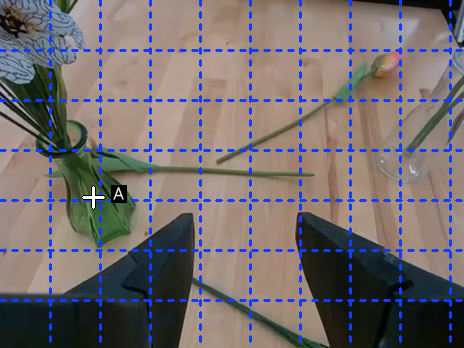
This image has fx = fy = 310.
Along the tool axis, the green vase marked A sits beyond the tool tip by one hundred fifty-one millimetres.
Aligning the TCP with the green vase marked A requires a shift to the left.
